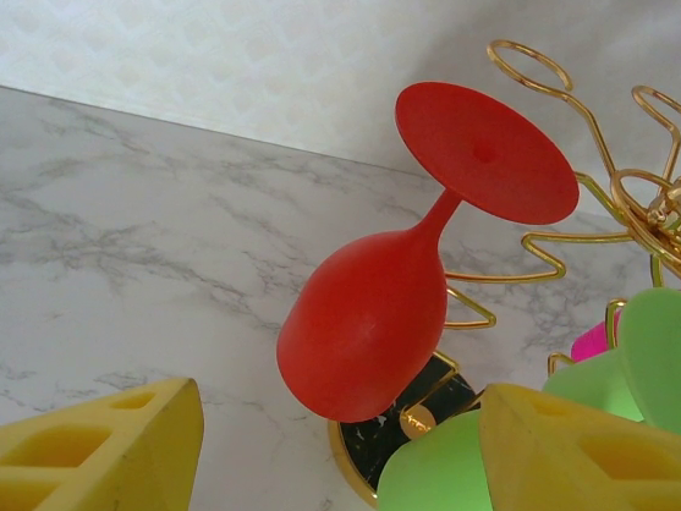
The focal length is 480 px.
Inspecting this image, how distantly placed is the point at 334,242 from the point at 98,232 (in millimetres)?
244

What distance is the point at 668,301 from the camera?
15.3 cm

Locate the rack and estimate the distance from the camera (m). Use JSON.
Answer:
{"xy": [680, 202], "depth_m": 0.217}

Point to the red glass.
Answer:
(364, 320)

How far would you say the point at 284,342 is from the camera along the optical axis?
0.889ft

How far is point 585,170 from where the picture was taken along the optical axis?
2.354ft

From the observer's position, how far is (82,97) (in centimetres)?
54.3

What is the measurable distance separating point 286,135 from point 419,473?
1.559 feet

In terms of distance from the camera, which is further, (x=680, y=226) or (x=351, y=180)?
(x=351, y=180)

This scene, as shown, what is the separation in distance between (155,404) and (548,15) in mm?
582

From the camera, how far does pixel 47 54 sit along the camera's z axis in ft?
1.640

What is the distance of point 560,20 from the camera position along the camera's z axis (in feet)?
1.716

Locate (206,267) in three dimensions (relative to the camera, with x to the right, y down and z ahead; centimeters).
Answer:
(-13.2, 1.1, 46.8)

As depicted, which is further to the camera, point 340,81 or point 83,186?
point 340,81

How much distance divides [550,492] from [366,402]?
7.53 inches

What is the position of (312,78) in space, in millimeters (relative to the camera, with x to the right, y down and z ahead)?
(-32, -204, 551)

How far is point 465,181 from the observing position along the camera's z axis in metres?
0.158

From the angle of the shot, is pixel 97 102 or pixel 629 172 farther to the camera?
pixel 97 102

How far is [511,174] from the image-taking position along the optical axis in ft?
0.572
